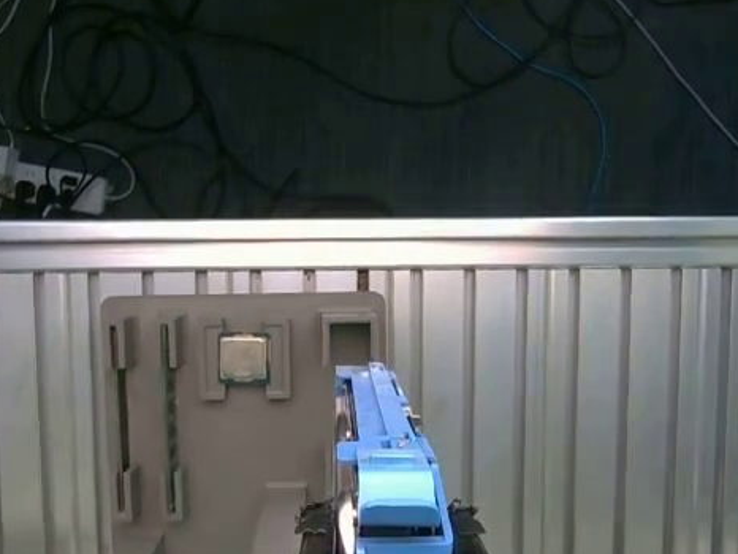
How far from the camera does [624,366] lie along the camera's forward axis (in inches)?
18.92

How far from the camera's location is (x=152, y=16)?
1.230 meters

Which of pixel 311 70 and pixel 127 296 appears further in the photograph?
pixel 311 70

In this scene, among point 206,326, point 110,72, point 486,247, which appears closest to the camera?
point 206,326

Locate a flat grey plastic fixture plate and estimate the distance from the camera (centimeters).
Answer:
(179, 455), 45.2 centimeters

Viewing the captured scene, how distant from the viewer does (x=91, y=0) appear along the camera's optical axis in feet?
4.020

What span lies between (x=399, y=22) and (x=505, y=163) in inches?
13.76

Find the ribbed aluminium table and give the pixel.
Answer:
(631, 421)

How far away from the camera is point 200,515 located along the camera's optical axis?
1.497 feet

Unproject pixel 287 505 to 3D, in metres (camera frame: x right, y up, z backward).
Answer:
(-0.057, -0.159, -0.426)

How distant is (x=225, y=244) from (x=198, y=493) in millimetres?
186

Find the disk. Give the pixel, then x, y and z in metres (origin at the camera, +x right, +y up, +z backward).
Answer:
(380, 421), at (0.003, -0.043, -0.185)

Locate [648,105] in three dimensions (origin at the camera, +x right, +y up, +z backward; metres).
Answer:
(0.568, 0.349, -1.305)

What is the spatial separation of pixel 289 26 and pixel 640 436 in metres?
1.044

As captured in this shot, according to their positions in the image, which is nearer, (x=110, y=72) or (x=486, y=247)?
(x=486, y=247)

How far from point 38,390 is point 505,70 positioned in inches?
43.20

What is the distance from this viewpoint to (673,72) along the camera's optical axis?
1.306 metres

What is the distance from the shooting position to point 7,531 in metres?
0.452

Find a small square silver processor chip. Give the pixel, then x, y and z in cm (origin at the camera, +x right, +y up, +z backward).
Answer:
[243,360], at (-9.0, -5.9, -44.1)

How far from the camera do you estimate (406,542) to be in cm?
13.0

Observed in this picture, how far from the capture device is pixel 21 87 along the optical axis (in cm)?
123.2
